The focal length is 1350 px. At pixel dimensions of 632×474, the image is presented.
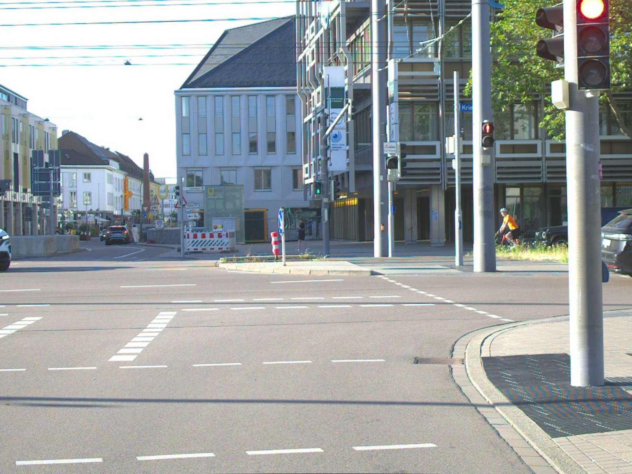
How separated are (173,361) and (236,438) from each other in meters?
4.70

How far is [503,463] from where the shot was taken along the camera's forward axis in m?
8.25

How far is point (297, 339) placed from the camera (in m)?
15.8

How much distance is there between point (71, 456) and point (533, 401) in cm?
409

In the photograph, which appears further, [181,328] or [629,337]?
[181,328]

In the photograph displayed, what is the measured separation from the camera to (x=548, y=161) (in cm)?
6621

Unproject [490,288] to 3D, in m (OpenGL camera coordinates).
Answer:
(3.19, -0.94, -24.70)

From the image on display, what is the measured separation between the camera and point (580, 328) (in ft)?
56.0

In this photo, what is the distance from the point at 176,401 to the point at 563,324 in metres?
8.37

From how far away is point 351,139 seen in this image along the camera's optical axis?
66.9 metres

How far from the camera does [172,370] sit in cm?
1291

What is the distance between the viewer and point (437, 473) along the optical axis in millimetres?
7917

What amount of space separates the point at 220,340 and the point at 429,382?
4.40 m

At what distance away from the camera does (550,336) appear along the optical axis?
15.9m

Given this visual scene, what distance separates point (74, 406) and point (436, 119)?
62.9 meters

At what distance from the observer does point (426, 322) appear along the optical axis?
18287 mm

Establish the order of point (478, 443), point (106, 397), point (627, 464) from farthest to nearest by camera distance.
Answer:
point (106, 397)
point (478, 443)
point (627, 464)

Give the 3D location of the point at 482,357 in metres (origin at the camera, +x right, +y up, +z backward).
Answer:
(1.72, -1.24, -14.01)

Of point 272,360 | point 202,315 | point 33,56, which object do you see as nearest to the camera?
point 272,360

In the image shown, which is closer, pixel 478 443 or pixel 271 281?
pixel 478 443

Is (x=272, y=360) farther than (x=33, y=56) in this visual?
No

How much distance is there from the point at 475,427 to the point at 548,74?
164 ft

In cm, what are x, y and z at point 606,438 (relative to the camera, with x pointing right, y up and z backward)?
(192, -132, -895)
